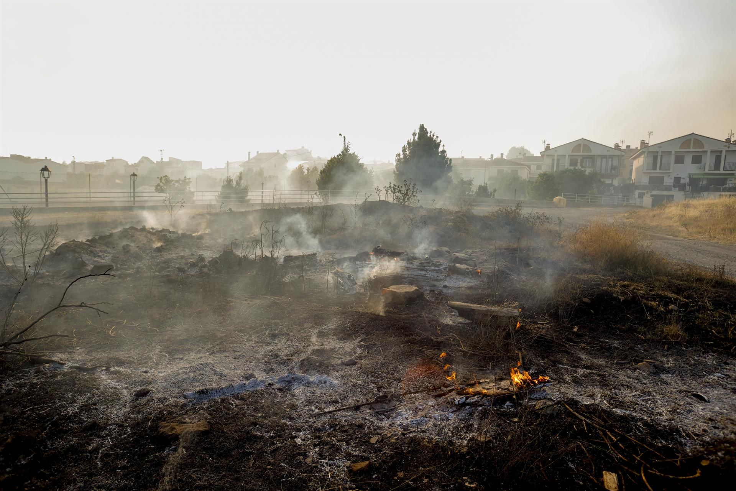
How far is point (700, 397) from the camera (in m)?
4.309
